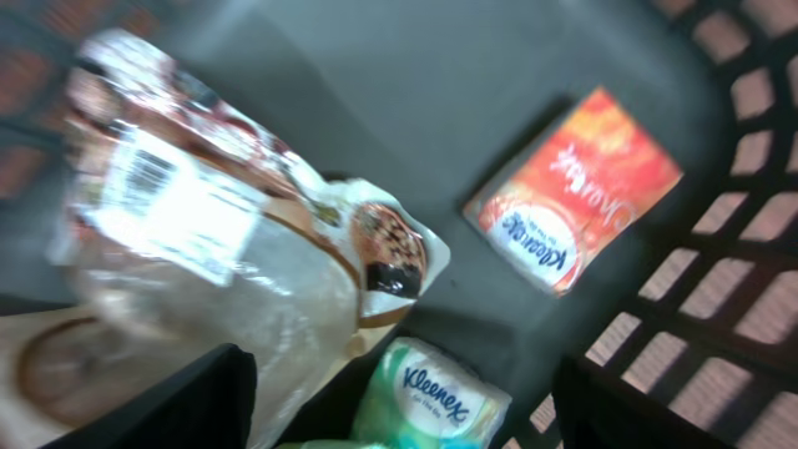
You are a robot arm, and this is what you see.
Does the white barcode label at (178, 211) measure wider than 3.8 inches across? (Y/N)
N
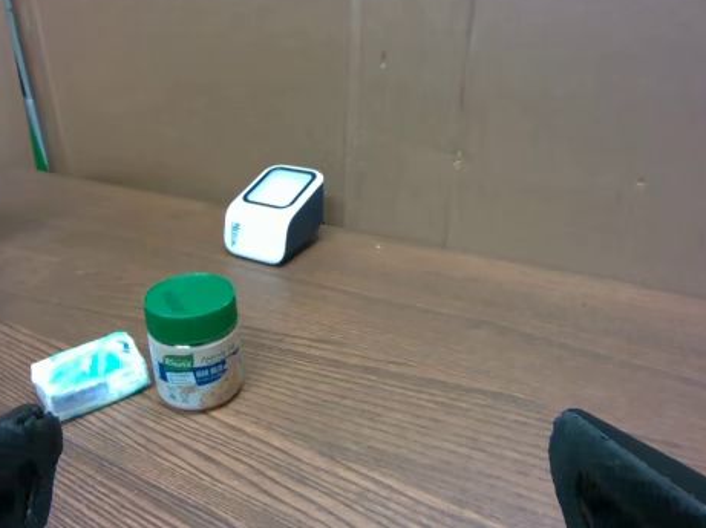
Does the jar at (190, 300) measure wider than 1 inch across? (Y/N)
Y
